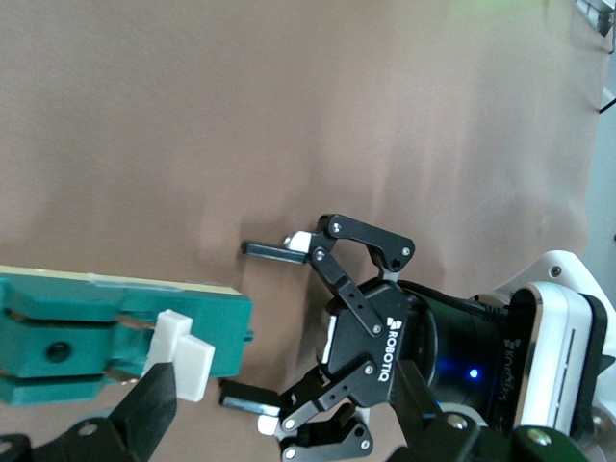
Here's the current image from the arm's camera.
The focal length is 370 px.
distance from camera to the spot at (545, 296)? Close to 17 cm.
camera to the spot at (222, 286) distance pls That's 23 cm.
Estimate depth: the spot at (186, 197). It's about 21 cm away.
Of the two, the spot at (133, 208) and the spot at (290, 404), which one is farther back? The spot at (290, 404), it's more distant.
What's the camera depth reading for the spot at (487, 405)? It's 21 cm away.
